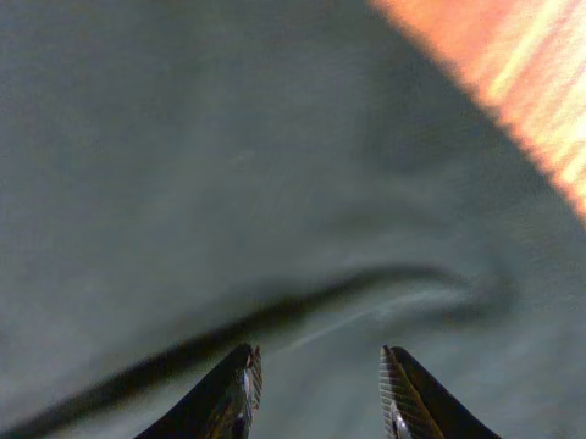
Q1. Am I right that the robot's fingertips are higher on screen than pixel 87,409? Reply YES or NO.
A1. YES.

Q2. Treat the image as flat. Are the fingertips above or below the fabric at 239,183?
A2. Below.

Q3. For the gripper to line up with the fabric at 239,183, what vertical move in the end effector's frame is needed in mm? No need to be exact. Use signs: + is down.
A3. -23

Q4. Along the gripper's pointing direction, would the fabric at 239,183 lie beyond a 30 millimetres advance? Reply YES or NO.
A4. YES.

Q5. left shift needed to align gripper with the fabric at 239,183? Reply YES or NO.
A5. YES.

